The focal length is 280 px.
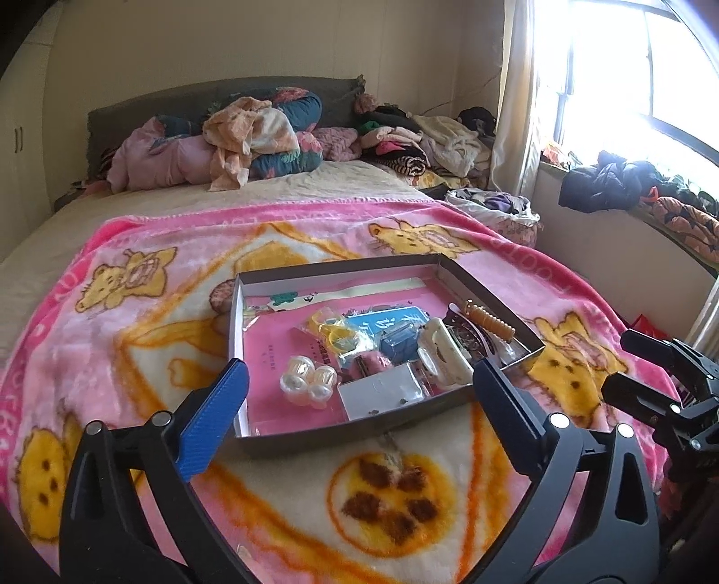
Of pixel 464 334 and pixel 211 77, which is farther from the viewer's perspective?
pixel 211 77

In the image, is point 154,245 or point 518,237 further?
point 518,237

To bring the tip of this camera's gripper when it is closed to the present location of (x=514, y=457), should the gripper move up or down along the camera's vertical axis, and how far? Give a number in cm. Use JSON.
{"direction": "down", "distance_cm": 1.9}

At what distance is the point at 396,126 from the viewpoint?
153.3 centimetres

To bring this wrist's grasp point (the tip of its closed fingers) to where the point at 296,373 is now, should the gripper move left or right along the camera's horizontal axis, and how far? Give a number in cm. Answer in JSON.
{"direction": "left", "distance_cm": 5.0}

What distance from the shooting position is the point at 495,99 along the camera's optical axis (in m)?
1.529

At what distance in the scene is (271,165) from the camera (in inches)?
40.22

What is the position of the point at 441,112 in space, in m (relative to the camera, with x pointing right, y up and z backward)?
(0.736, 1.543, -2.026)

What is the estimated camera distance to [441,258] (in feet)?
1.363

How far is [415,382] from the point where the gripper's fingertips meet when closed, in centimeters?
10.5

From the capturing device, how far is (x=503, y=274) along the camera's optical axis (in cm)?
45.4

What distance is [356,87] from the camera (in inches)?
65.81

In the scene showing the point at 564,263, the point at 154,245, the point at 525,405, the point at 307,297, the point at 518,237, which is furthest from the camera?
the point at 564,263

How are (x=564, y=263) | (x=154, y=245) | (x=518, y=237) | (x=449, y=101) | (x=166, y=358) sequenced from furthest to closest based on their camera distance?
(x=449, y=101) > (x=564, y=263) > (x=518, y=237) > (x=154, y=245) > (x=166, y=358)

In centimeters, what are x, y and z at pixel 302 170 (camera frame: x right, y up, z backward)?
(-24.4, 50.4, -111.6)

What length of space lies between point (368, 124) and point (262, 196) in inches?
43.74

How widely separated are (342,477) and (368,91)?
241.3cm

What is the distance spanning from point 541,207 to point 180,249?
1926 mm

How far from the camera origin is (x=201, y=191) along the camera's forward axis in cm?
87.4

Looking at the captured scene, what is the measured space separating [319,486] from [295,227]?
18.74 inches

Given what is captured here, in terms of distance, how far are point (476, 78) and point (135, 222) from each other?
2.442m

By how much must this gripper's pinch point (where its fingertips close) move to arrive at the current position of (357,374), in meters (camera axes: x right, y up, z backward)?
(-0.001, -0.041, -0.101)

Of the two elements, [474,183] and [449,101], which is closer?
[474,183]

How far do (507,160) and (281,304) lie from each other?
1819 mm

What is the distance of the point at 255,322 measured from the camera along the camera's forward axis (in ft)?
0.999

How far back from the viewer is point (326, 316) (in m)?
0.306

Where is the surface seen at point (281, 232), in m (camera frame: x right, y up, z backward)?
(-0.150, 0.105, -0.521)
